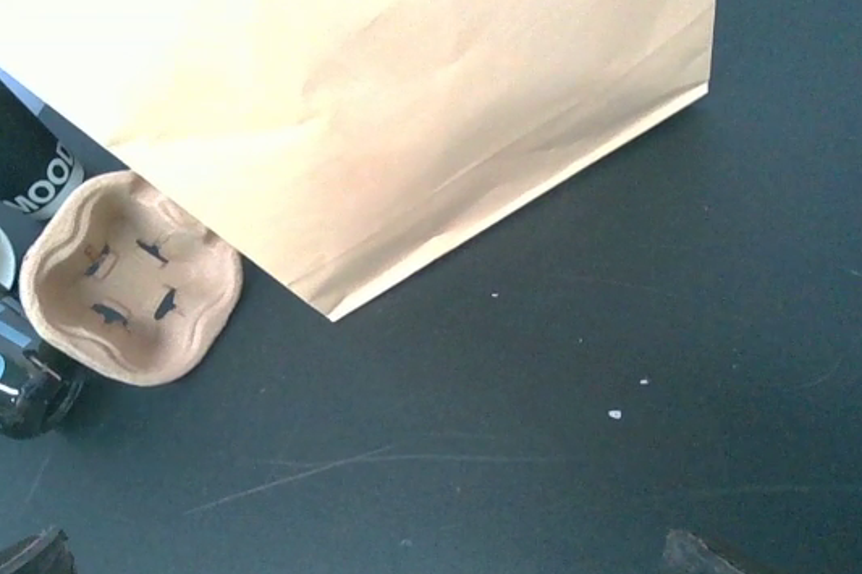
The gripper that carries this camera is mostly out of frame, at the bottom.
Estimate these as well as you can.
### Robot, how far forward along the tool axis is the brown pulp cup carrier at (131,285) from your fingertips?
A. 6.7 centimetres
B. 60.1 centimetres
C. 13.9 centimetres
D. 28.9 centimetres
D

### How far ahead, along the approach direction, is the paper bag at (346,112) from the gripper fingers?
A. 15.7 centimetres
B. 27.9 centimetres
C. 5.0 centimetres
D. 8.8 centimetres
A

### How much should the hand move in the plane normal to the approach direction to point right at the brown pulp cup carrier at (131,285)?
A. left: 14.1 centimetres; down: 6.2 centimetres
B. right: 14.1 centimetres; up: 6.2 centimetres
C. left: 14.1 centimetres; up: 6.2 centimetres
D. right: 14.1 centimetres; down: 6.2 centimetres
A

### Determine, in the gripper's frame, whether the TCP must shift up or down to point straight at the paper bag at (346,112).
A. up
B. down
A

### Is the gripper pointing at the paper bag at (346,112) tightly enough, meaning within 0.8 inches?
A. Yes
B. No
B

